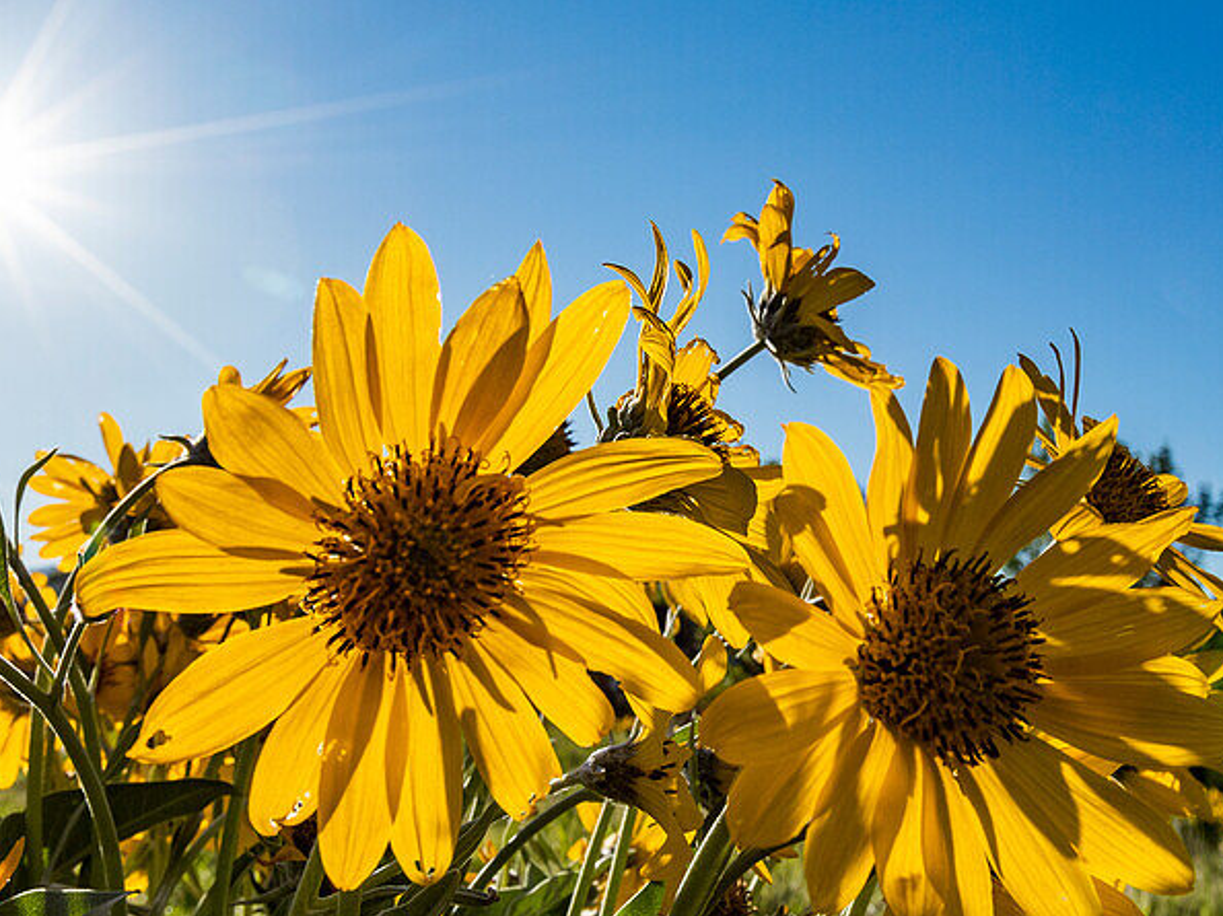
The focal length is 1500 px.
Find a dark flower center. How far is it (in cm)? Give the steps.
Pixel: (416, 554)
Opposite edges: (328, 628), (511, 476)
Span in the image = sqrt((511 - 328)**2 + (628 - 476)**2) = 238 px
Actual span ~ 3.5 cm
Depth = focal length * actual span / span in the image = 1500 * 3.5 / 238 = 22.1 cm
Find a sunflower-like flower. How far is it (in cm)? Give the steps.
Pixel: (414, 562)
Opposite edges: (252, 816), (600, 287)
Span in the image = sqrt((600 - 252)**2 + (816 - 287)**2) = 633 px
Actual span ~ 9.0 cm
Depth = focal length * actual span / span in the image = 1500 * 9.0 / 633 = 21.3 cm
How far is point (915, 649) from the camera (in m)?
0.221
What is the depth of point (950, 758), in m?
0.222
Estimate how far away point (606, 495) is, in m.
0.209
